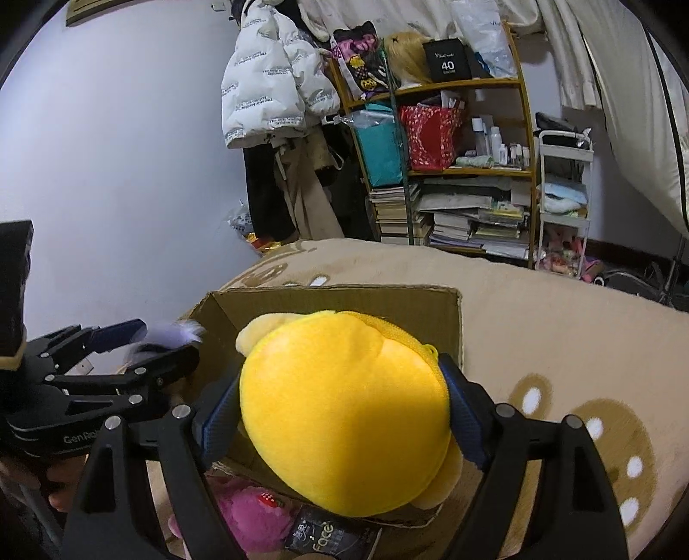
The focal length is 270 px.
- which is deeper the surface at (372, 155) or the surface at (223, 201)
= surface at (223, 201)
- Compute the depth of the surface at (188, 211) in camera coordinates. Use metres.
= 1.050
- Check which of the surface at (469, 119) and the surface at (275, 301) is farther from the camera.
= surface at (469, 119)
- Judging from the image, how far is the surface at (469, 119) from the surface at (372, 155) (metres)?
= 0.424
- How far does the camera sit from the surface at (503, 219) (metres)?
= 0.832
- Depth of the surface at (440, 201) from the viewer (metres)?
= 0.958
